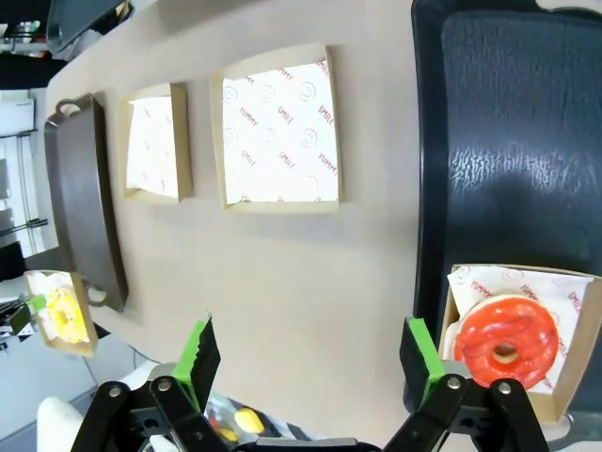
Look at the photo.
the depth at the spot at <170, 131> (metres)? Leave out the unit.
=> 0.396
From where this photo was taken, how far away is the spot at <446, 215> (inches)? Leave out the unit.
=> 10.3
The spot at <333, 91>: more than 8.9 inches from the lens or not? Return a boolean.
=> true
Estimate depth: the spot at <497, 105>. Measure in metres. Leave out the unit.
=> 0.218
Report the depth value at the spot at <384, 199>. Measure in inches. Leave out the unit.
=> 11.4
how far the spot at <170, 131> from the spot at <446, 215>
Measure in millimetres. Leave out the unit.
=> 333
